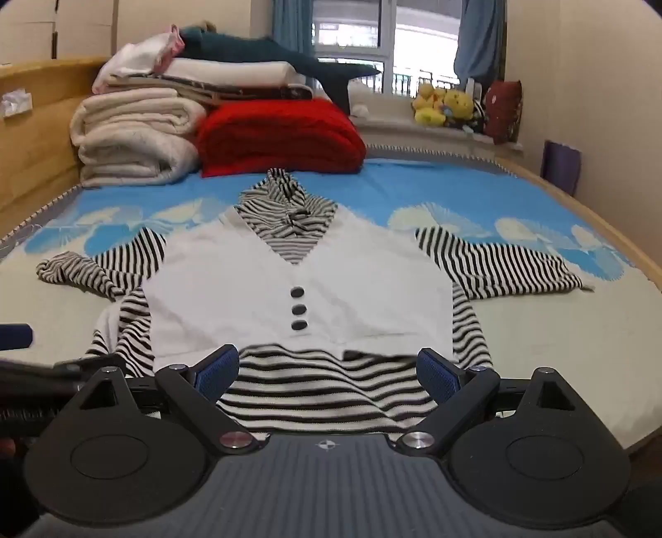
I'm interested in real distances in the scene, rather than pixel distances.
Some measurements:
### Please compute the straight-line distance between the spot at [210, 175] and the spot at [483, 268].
921 mm

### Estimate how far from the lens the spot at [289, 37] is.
1584 mm

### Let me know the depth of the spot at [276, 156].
1000 mm

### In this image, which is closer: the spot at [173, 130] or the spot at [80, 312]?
The spot at [80, 312]

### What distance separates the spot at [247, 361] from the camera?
329 mm

